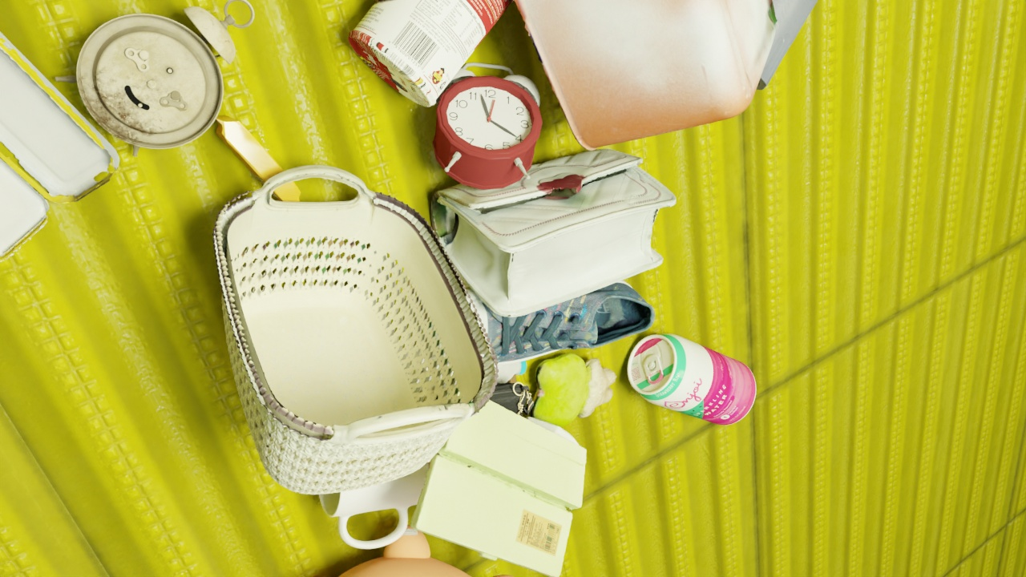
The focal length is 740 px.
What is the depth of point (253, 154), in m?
0.59
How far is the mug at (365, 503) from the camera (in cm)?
73.2
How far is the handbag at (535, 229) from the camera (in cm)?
70.1
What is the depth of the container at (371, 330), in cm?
57.8
